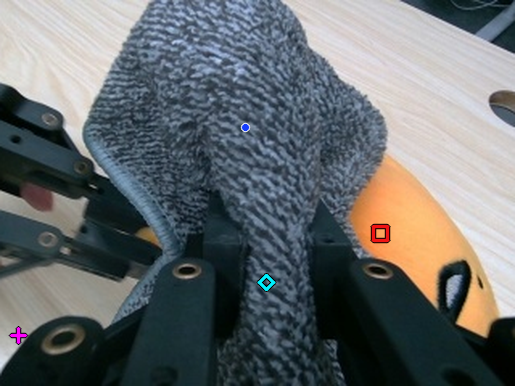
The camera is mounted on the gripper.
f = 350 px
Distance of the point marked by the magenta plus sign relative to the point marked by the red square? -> 188 mm
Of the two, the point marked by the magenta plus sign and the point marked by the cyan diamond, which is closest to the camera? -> The point marked by the cyan diamond
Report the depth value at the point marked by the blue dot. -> 78 mm
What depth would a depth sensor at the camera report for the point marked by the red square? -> 109 mm
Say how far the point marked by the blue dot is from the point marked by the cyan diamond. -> 34 mm
